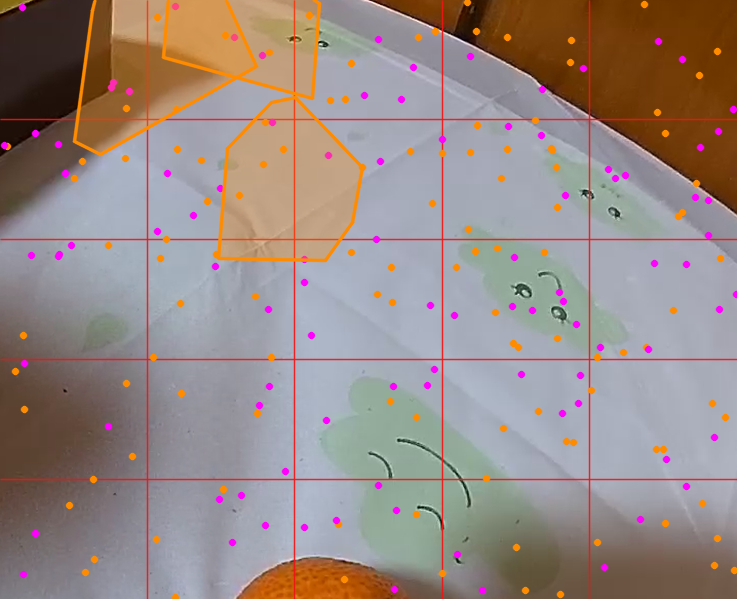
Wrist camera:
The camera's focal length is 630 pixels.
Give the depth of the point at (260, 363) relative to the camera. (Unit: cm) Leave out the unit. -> 16.3
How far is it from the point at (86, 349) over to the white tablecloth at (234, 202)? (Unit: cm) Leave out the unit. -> 7.6
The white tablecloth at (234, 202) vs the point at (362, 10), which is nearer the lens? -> white tablecloth at (234, 202)
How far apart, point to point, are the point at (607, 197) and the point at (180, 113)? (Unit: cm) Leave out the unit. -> 19.3
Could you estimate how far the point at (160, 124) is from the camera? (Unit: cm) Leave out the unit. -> 23.0
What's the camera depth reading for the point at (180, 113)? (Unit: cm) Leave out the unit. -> 23.9
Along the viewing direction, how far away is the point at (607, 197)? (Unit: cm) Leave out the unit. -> 28.8
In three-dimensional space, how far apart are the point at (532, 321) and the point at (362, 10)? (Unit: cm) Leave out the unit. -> 26.5
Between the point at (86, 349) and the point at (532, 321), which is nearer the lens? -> point at (86, 349)
